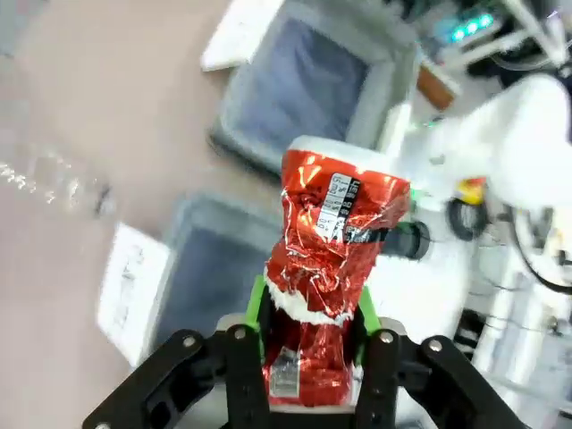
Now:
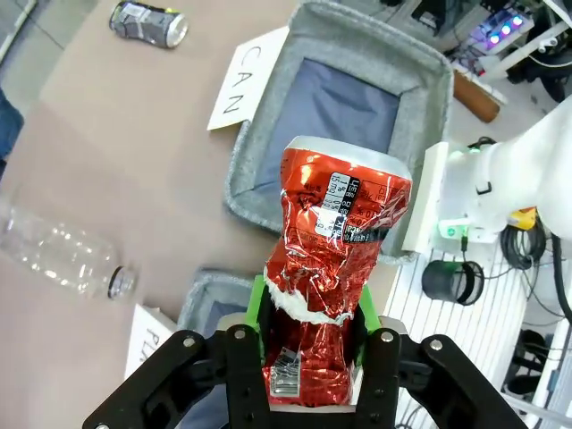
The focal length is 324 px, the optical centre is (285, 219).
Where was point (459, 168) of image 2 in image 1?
[416, 138]
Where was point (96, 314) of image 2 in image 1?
[74, 236]
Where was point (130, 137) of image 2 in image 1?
[126, 69]
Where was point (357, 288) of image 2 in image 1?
on the gripper
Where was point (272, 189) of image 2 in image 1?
[252, 128]
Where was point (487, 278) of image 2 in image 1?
[432, 241]
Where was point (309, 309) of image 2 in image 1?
moved
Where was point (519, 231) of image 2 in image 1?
[464, 204]
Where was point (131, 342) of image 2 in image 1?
[112, 261]
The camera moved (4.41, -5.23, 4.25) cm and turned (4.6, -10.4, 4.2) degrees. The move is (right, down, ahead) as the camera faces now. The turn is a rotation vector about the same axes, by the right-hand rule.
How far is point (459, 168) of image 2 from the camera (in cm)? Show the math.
In image 1: (416, 138)
Lens distortion: too large to triangulate
Depth by eye ≈ 51.5 cm
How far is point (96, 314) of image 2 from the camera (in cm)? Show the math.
In image 1: (74, 236)
Lens distortion: too large to triangulate
Depth by eye ≈ 35.9 cm
